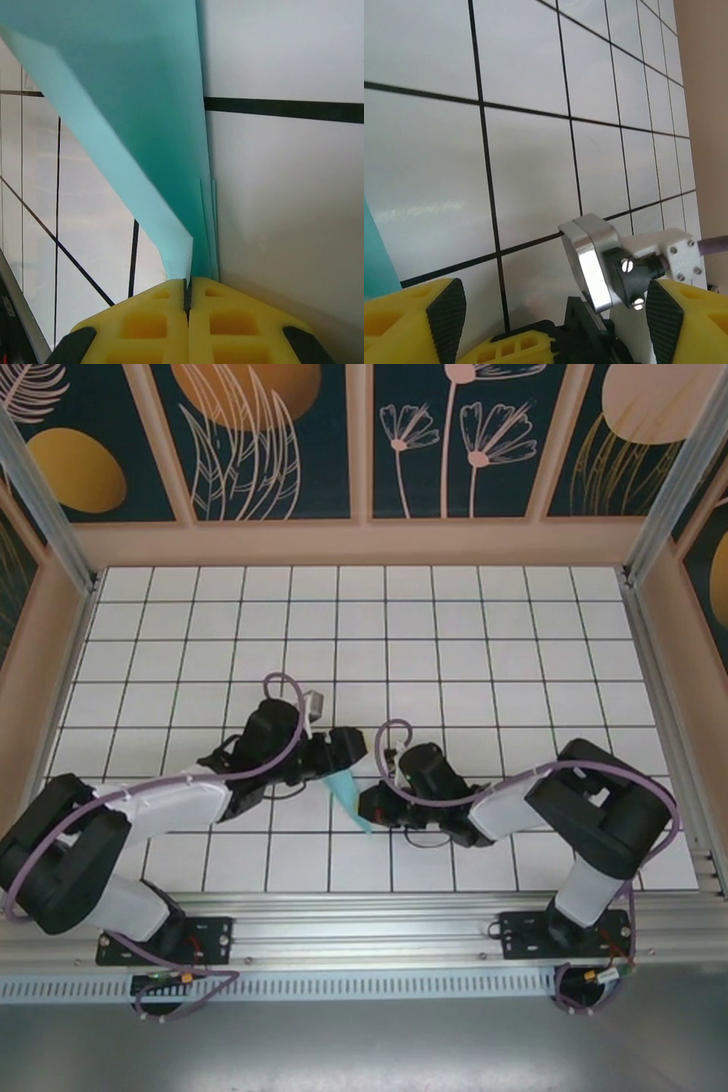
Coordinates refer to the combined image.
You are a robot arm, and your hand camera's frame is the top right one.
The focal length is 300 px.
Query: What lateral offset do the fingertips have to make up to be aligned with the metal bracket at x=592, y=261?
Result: Right 0.017 meters.
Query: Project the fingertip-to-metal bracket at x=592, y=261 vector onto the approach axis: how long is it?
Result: 0.037 meters.
